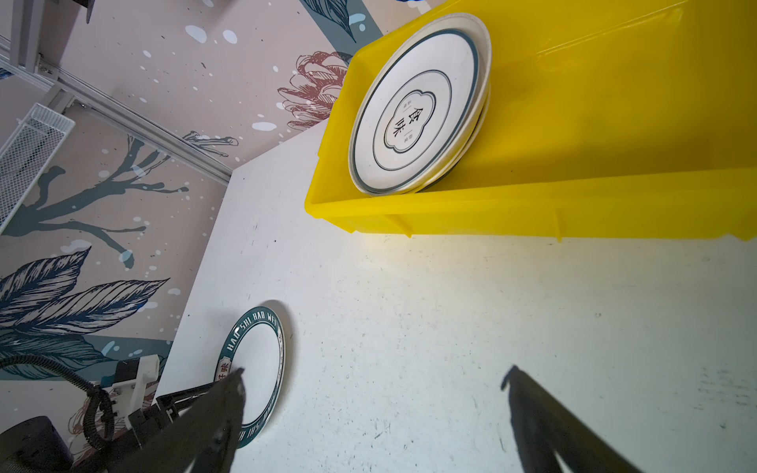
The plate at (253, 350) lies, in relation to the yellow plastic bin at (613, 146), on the left side of it in the image.
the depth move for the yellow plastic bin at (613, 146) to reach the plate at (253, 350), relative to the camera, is farther
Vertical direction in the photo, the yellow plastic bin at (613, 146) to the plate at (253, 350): down.
